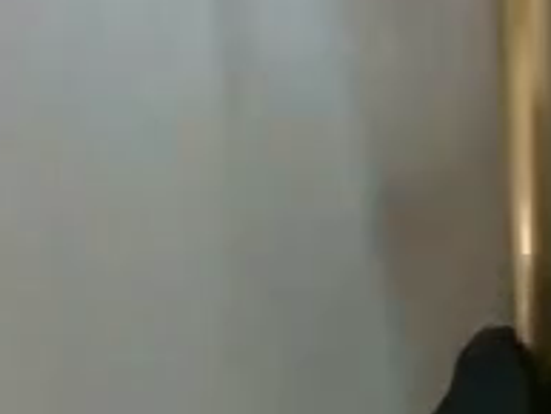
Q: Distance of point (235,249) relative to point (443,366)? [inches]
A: 1.0
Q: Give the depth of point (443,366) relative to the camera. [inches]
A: 3.9
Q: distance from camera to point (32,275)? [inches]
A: 3.9
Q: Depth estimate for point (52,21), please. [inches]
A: 3.8
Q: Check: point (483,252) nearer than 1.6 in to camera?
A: No
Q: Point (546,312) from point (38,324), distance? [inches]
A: 2.1
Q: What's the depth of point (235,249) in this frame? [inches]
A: 3.9
